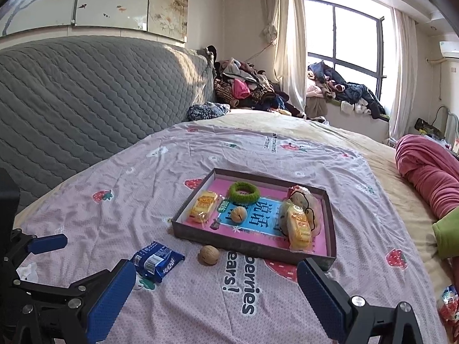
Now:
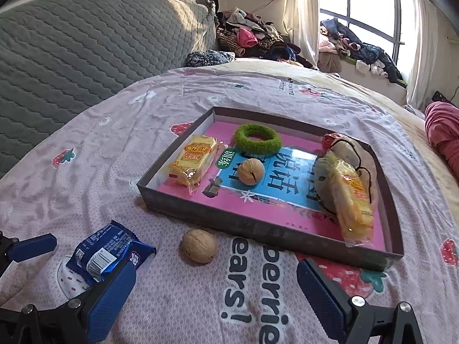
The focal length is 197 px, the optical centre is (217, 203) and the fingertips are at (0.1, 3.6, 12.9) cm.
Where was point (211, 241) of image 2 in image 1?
[217, 251]
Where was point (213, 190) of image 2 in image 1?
[216, 226]
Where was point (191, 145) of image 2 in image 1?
[202, 197]
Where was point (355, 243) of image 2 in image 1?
[298, 251]
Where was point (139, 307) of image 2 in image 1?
[176, 286]
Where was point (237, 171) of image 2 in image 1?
[230, 214]
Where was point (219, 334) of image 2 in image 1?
[222, 297]
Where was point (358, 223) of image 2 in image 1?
[298, 239]
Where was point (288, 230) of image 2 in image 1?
[258, 245]
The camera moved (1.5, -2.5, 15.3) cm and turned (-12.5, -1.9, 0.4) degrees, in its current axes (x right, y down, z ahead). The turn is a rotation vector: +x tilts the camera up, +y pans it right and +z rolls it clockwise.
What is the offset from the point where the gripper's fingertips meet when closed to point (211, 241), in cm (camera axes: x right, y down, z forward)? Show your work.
Match in image 1: (217, 251)
Lens distortion: small
Corrected for the turn = (217, 251) rotated by (12.5, 1.9, -0.4) degrees = (224, 207)
Shift in y = 207 - 241 = -34 px
Pixels from centre = 207 - 203 = 4 px
Depth = (focal length * move down - pixels from centre * move ahead) / shift = (197 * (-2.5) - 4 * 15.3) / (-34) = (-492.5 - 61.2) / (-34) = -553.7 / (-34) = 16.3 cm
Right of the camera = (x - centre x) * depth / focal length = (211 - 217) * 16.3 / 197 = -0.5 cm
Down from the camera = (y - centre y) * depth / focal length = (241 - 203) * 16.3 / 197 = 3.1 cm
From the fingertips = (right, down, depth) - fingertips = (-0.5, 3.1, 16.3) - (0.1, 3.6, 12.9) = (-0.6, -0.5, 3.4) cm
Is that point where the fingertips would close? no
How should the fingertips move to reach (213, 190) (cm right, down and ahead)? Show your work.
Match in image 1: (216, 226)
Lens distortion: too large to triangulate
Depth ≈ 23.1 cm
Right of the camera = (x - centre x) * depth / focal length = (213 - 217) * 23.1 / 197 = -0.5 cm
Down from the camera = (y - centre y) * depth / focal length = (190 - 203) * 23.1 / 197 = -1.5 cm
From the fingertips = (right, down, depth) - fingertips = (-0.5, -1.5, 23.1) - (0.1, 3.6, 12.9) = (-0.6, -5.1, 10.2) cm
Is that point where the fingertips would close? no
